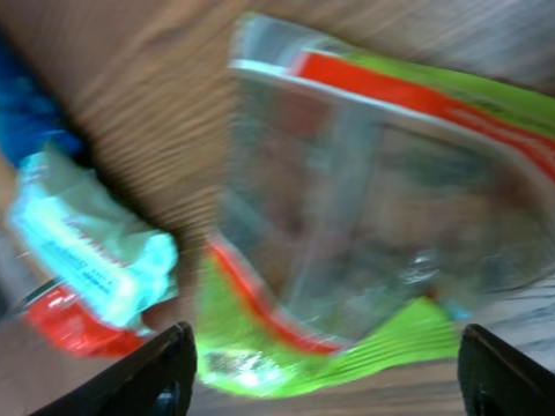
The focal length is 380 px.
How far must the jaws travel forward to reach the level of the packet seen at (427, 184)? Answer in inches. 2 in
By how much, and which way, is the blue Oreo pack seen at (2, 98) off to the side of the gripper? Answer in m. left 0.19 m
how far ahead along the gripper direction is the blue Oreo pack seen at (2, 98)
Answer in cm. 16 cm
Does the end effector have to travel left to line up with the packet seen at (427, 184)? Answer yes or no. no
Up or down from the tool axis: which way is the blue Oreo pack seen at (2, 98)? up
